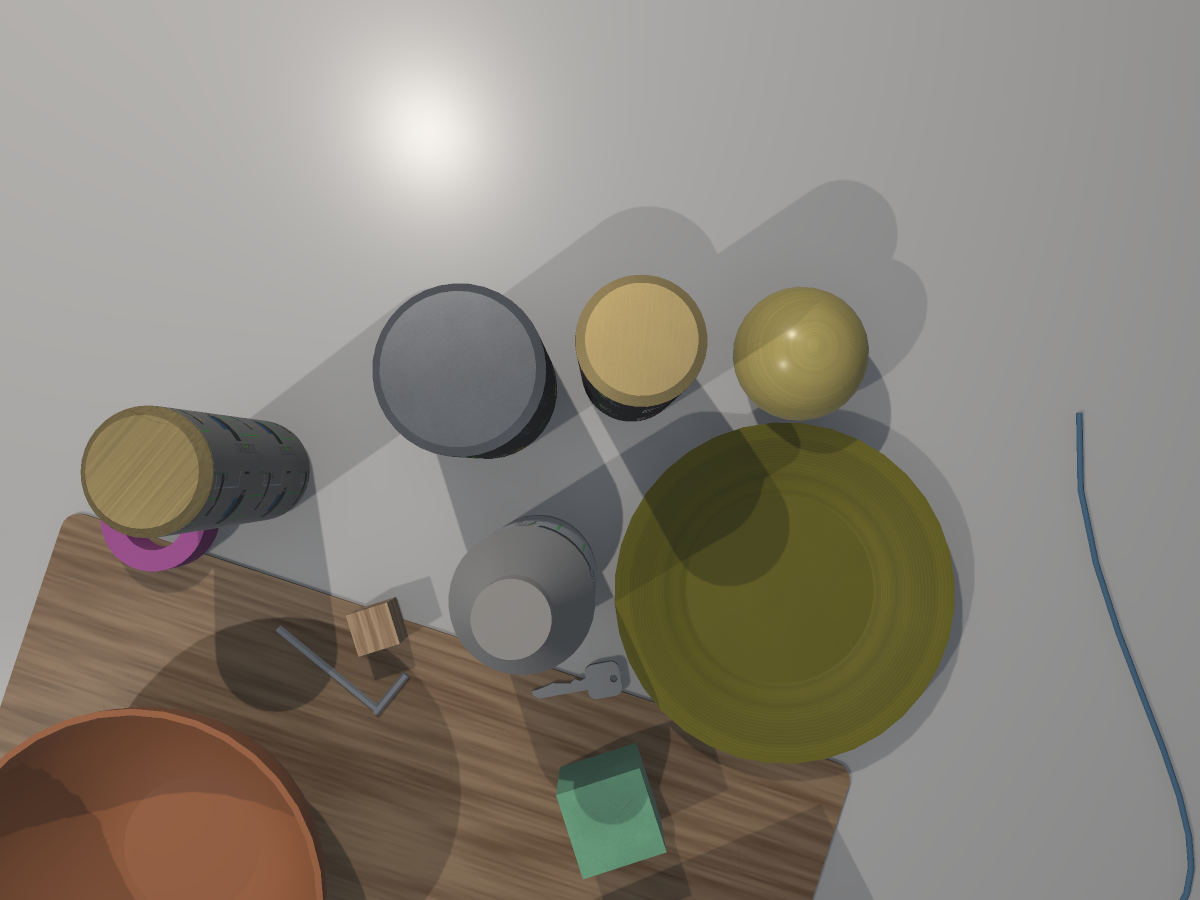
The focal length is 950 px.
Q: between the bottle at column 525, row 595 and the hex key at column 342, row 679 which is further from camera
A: The hex key.
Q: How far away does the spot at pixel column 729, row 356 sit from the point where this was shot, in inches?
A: 20in.
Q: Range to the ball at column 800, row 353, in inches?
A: 17in.
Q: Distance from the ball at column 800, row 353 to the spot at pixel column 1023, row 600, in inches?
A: 8in.
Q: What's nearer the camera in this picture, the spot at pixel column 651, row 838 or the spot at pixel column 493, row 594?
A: The spot at pixel column 493, row 594.
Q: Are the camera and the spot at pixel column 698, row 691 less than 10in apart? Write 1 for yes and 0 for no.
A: 0
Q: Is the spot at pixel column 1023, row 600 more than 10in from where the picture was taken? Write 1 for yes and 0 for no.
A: 1
